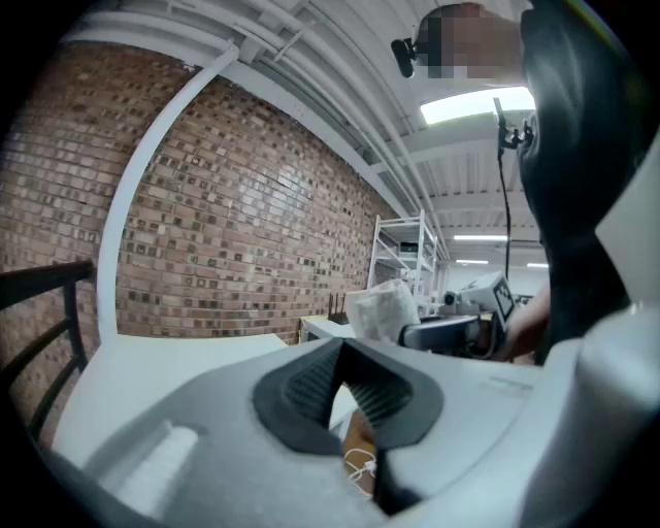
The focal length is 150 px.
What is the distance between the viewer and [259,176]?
0.914 m

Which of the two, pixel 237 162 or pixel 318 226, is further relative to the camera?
pixel 318 226

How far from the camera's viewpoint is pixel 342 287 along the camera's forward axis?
158.5 centimetres

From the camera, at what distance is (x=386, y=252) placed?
185.1 cm

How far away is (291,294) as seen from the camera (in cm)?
114.6

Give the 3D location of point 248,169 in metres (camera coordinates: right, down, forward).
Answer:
(-0.559, -0.600, 0.853)

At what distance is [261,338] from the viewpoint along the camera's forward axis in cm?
70.3

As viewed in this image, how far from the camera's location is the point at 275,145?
961 mm

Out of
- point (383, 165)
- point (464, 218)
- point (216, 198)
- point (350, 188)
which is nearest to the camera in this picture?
point (216, 198)

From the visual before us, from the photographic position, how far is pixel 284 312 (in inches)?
43.37

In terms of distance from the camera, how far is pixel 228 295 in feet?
2.695

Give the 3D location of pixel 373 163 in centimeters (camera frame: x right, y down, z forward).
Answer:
(54.3, -133.3, 187.2)

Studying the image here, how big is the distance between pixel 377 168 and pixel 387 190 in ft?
1.448

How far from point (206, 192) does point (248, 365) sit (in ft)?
3.389

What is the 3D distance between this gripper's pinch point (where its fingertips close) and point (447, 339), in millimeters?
113

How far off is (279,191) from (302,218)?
10.59 inches

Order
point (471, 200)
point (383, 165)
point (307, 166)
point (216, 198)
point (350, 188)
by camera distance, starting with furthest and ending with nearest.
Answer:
point (471, 200)
point (383, 165)
point (350, 188)
point (307, 166)
point (216, 198)

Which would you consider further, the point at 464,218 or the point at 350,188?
the point at 464,218

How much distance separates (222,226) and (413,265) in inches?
72.25

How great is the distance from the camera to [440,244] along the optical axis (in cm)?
385.1

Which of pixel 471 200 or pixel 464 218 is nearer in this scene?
pixel 471 200

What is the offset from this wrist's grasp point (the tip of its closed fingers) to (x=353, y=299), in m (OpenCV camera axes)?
(0.013, -0.012, 0.054)

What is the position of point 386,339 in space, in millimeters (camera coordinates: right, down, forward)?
(53, 80, 144)

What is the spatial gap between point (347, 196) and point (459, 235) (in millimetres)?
3113

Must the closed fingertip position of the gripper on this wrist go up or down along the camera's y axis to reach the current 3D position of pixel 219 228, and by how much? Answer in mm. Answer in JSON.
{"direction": "up", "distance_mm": 245}

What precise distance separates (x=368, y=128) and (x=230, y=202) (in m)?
1.405

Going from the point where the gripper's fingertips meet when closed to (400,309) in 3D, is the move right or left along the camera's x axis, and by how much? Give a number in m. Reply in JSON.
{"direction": "right", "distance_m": 0.059}
